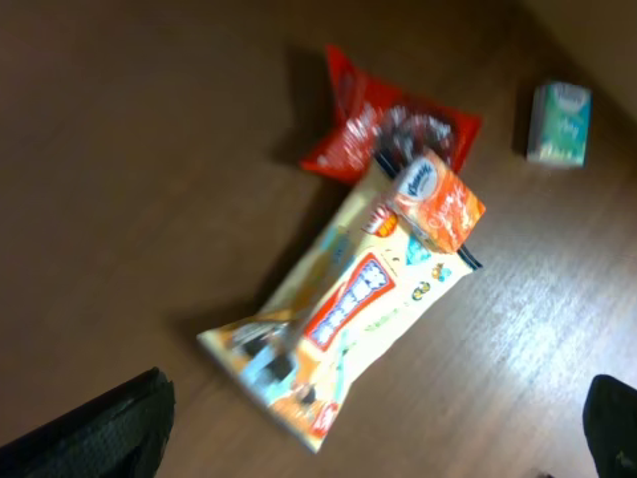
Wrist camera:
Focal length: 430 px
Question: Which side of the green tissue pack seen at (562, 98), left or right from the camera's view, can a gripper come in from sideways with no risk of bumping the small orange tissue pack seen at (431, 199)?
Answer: right

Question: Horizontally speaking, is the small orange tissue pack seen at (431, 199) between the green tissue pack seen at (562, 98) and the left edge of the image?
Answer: yes

